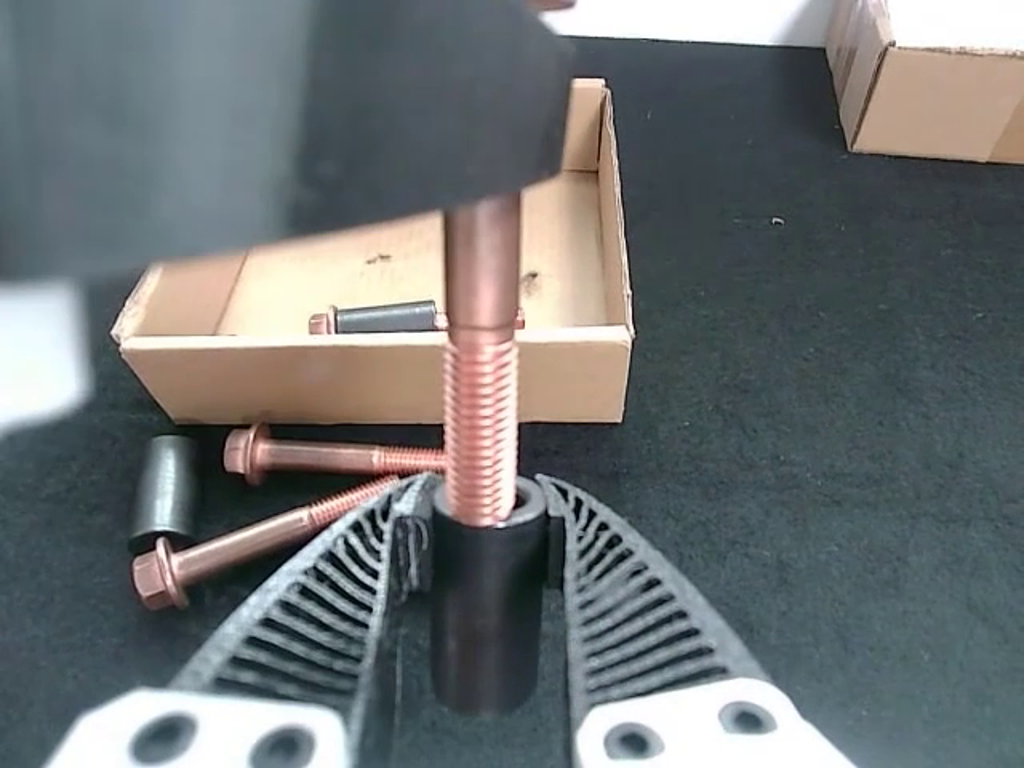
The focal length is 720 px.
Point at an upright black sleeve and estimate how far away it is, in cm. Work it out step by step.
Position in the image: (488, 616)
Edges: (429, 595), (541, 598)
Size in pixels = √((541 - 429)² + (598 - 595)²) = 112 px
Real size ≈ 1.9 cm
Distance from the camera = focal length × real size / size in pixels = 720 × 1.9 / 112 = 12.2 cm
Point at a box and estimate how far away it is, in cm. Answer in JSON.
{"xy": [386, 380], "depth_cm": 22.6}
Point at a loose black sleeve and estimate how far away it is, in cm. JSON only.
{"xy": [164, 488], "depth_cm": 21.8}
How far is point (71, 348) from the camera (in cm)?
27.3
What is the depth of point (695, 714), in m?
0.077
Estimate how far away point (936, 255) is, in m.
0.301
